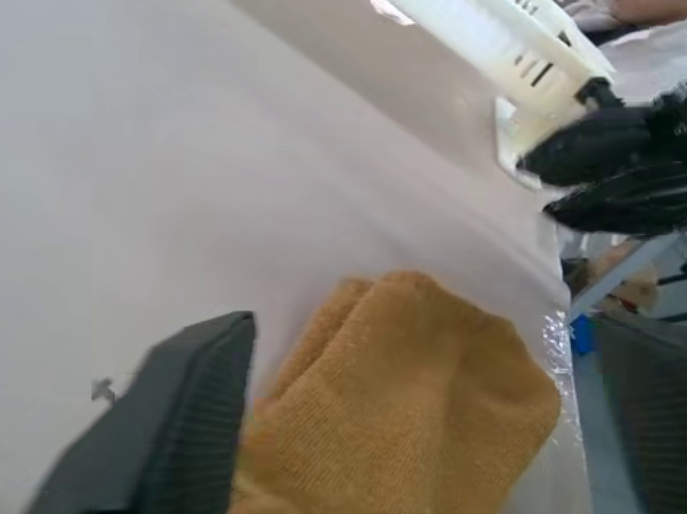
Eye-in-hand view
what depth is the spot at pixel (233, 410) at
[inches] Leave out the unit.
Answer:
3.4
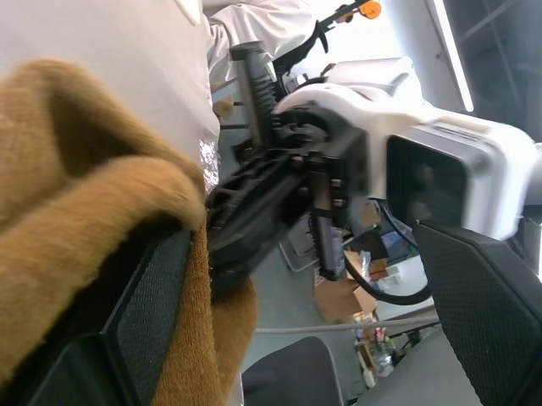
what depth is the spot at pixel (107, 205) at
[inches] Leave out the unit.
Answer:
2.4
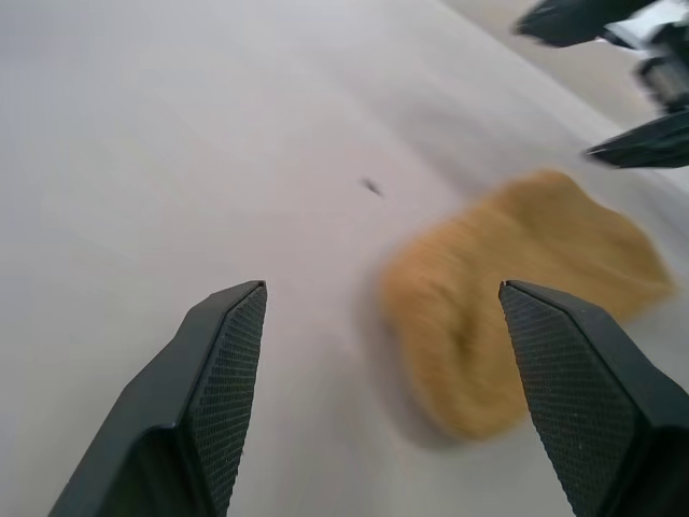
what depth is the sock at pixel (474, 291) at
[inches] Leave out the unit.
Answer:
6.0
